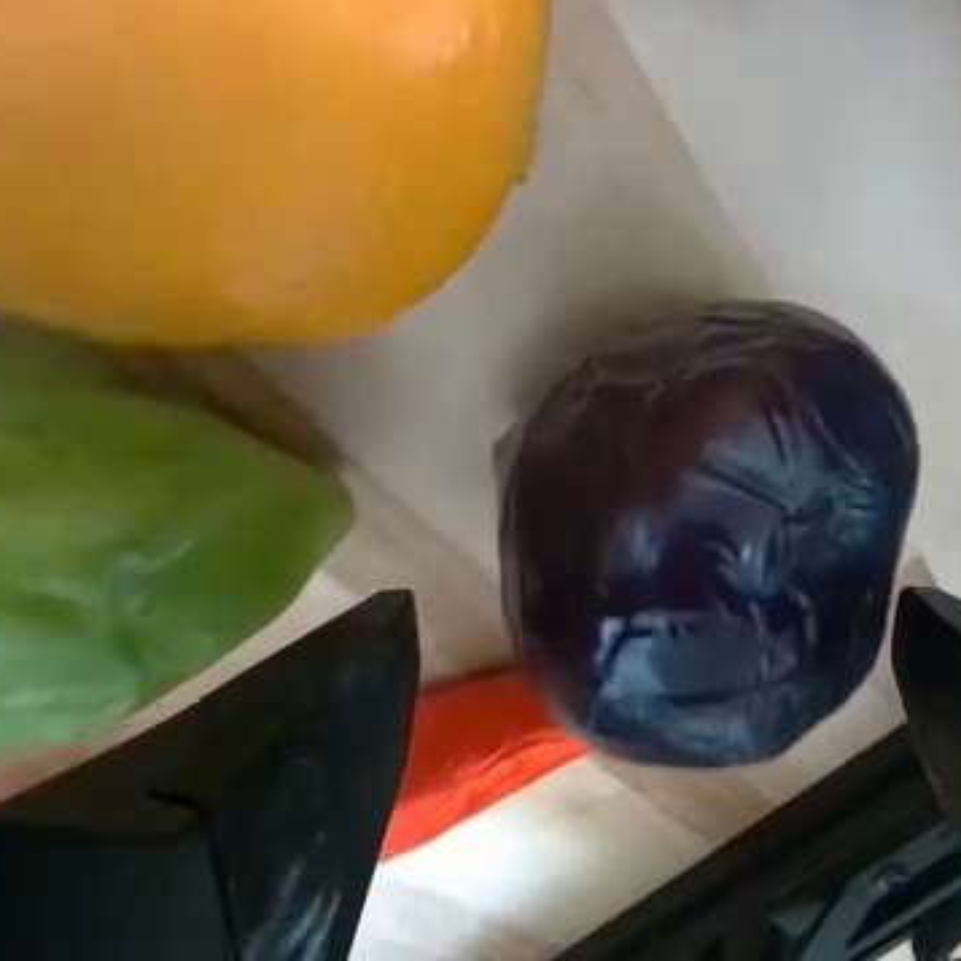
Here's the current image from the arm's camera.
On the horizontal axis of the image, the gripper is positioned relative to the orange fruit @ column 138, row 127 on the right.
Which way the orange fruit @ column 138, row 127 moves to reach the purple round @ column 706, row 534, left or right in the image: right.
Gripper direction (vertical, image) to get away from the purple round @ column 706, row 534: down.
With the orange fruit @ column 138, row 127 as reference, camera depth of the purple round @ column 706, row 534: farther.
